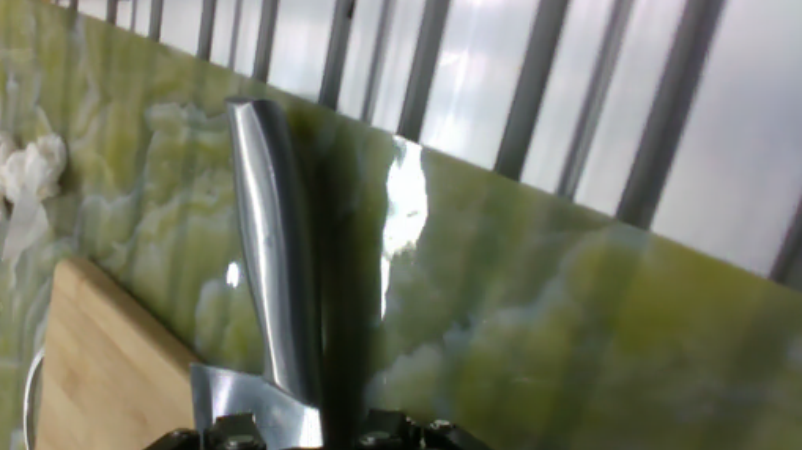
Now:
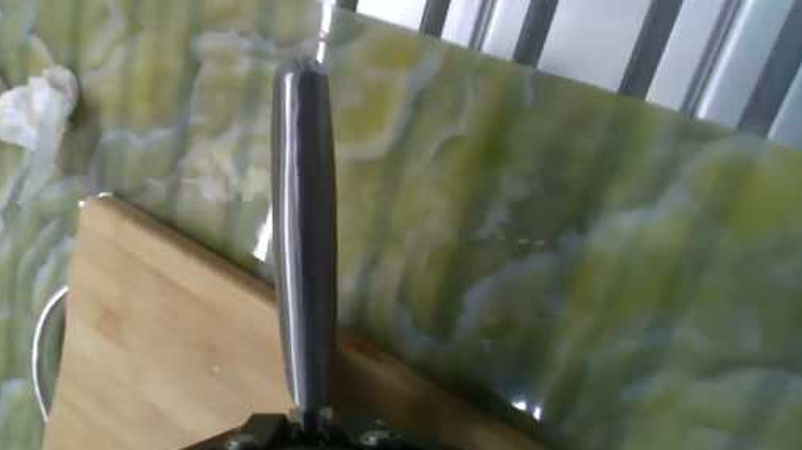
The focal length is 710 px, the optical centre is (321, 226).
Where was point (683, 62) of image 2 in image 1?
[554, 139]
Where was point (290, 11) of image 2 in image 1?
[217, 84]
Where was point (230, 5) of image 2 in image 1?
[173, 78]
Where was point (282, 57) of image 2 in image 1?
[211, 126]
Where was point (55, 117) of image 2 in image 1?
[36, 180]
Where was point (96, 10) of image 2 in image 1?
[80, 82]
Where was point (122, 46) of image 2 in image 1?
[97, 116]
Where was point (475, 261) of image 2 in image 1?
[370, 352]
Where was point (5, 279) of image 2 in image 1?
[16, 331]
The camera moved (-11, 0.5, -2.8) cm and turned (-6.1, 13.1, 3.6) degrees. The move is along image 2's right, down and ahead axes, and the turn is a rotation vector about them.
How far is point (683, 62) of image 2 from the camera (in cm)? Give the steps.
In image 1: (554, 139)
Lens distortion: small
With the camera's turn undone = (554, 139) rotated by (6.1, -13.1, -3.6) degrees = (379, 57)
Disparity in x = 379 - 683 = -304 px
Pixels from centre = 379 - 321 = 58 px
Depth = (focal length * move right - pixels from centre * move ahead) / disparity = (710 * (-11) - 58 * (-2.8)) / (-304) = (-7810 - (-162.4)) / (-304) = -7647.6 / (-304) = 25.2 cm
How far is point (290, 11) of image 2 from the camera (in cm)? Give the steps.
In image 1: (217, 84)
Lens distortion: small
With the camera's turn undone = (217, 84) rotated by (6.1, -13.1, -3.6) degrees = (24, 4)
Disparity in x = 24 - 290 = -266 px
Pixels from centre = 24 - 321 = -297 px
Depth = (focal length * move right - pixels from centre * move ahead) / disparity = (710 * (-11) - (-297) * (-2.8)) / (-266) = (-7810 - 831.6) / (-266) = -8641.6 / (-266) = 32.5 cm
